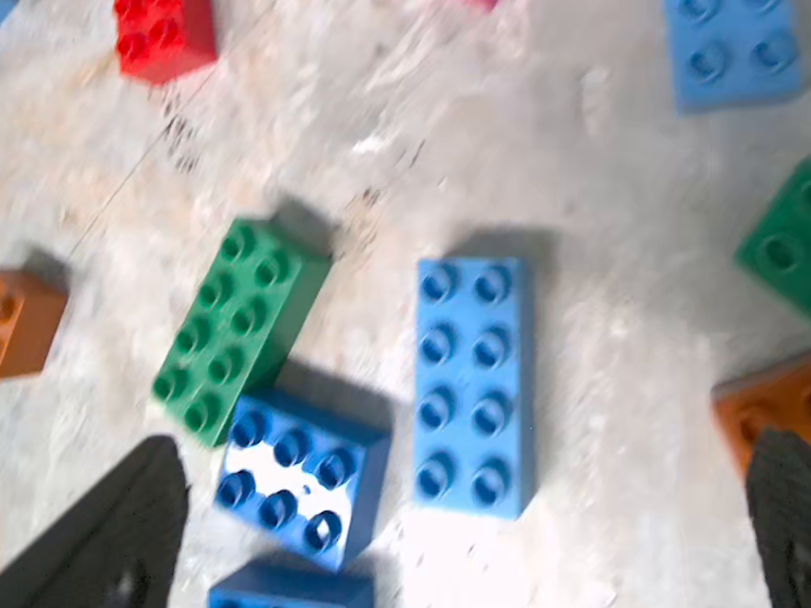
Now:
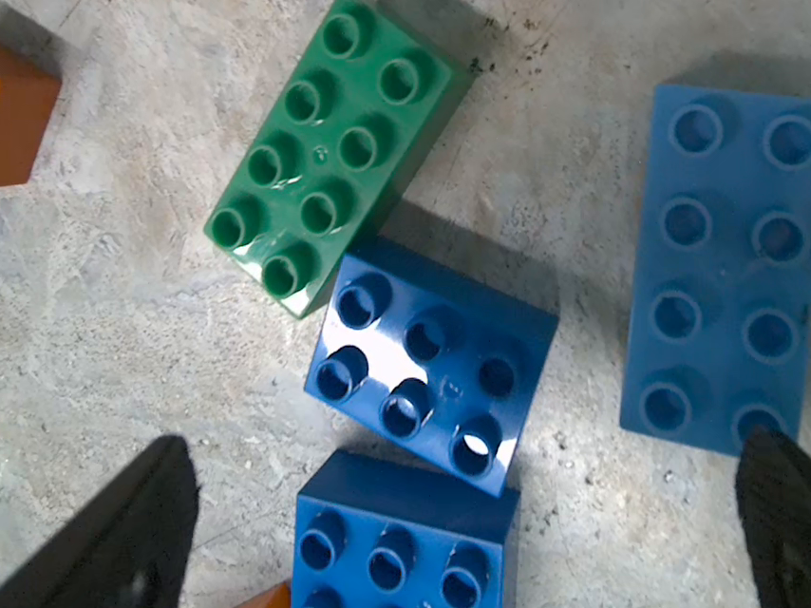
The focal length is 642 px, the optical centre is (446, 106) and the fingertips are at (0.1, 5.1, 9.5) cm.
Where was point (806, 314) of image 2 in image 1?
[520, 405]
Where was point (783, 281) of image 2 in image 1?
[497, 381]
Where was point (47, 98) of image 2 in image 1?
[57, 308]
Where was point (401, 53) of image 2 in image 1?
[269, 253]
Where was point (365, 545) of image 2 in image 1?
out of view
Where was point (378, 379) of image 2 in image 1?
[260, 491]
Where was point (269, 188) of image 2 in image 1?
[189, 355]
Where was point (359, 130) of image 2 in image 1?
[244, 308]
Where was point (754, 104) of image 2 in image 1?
[468, 265]
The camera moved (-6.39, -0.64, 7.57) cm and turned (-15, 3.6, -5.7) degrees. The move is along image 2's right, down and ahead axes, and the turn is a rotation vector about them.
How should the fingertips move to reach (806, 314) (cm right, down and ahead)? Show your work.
In image 1: (520, 405)
Lens distortion: small
Without the rotation = (520, 405) rotated by (15, -3.6, 5.7) degrees = (455, 222)
Disparity in x = 455 - 806 = -351 px
Pixels from centre = 455 - 446 = 9 px
Depth = (focal length * move right - pixels from centre * move ahead) / disparity = (642 * (-6.39) - 9 * 7.57) / (-351) = (-4102.38 - 68.13) / (-351) = -4170.51 / (-351) = 11.9 cm
Right of the camera ≈ 6.7 cm
Down from the camera ≈ 3.6 cm
Offset = (right, down, depth) - fingertips = (6.7, 3.6, 11.9) - (0.1, 5.1, 9.5) = (6.6, -1.5, 2.4) cm
Between the fingers? no
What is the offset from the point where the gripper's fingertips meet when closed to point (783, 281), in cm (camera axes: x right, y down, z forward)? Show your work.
In image 1: (497, 381)
Lens distortion: small
Without the rotation = (497, 381) rotated by (15, -3.6, 5.7) degrees = (437, 200)
Disparity in x = 437 - 783 = -346 px
Pixels from centre = 437 - 446 = -9 px
Depth = (focal length * move right - pixels from centre * move ahead) / disparity = (642 * (-6.39) - (-9) * 7.57) / (-346) = (-4102.38 - (-68.13)) / (-346) = -4034.25 / (-346) = 11.7 cm
Right of the camera ≈ 6.2 cm
Down from the camera ≈ 3.0 cm
Offset = (right, down, depth) - fingertips = (6.2, 3.0, 11.7) - (0.1, 5.1, 9.5) = (6.1, -2.1, 2.2) cm
Between the fingers? no
